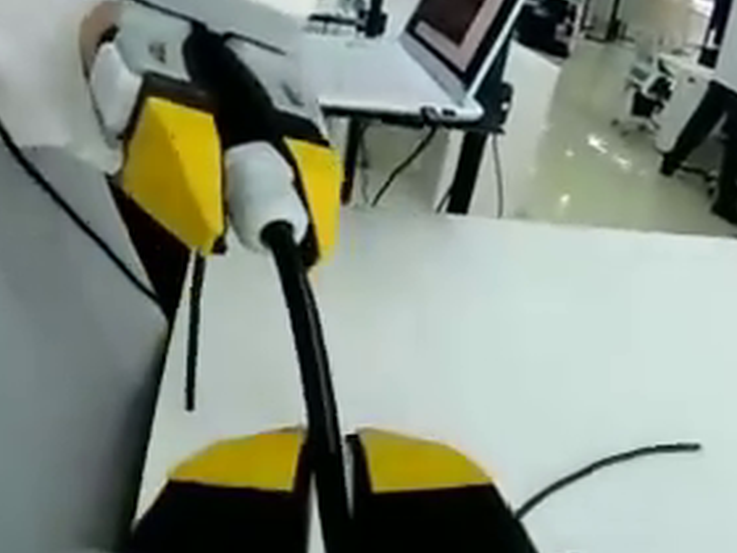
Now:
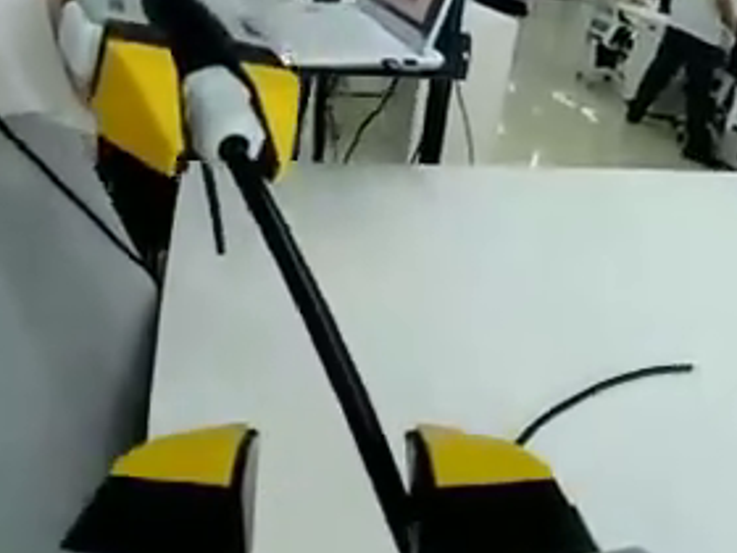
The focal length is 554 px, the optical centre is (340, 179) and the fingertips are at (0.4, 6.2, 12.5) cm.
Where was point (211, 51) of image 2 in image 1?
[255, 122]
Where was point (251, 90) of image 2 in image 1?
[294, 169]
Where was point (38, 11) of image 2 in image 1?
[70, 45]
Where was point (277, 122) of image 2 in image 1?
[318, 204]
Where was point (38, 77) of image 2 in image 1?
[62, 110]
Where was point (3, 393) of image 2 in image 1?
[2, 422]
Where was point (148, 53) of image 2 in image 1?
[189, 117]
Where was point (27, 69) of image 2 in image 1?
[51, 102]
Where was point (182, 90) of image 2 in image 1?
[224, 164]
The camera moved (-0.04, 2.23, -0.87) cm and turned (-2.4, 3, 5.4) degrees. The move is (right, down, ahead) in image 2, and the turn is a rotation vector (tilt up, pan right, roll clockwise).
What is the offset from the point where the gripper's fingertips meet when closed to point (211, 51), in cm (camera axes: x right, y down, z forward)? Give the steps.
Same point in image 1: (255, 122)
Lens distortion: too large to triangulate
Depth ≈ 17.3 cm
Right of the camera ≈ -4.2 cm
Down from the camera ≈ -4.2 cm
Offset = (right, down, depth) − fingertips = (-4.2, -4.2, 17.3) − (0.4, 6.2, 12.5) = (-4.6, -10.4, 4.8) cm
Between the fingers? no
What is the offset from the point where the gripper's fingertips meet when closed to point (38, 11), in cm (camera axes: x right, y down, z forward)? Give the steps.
Same point in image 1: (70, 45)
Lens distortion: too large to triangulate
Depth ≈ 25.3 cm
Right of the camera ≈ -16.0 cm
Down from the camera ≈ -8.9 cm
Offset = (right, down, depth) − fingertips = (-16.0, -8.9, 25.3) − (0.4, 6.2, 12.5) = (-16.4, -15.1, 12.8) cm
Between the fingers? no
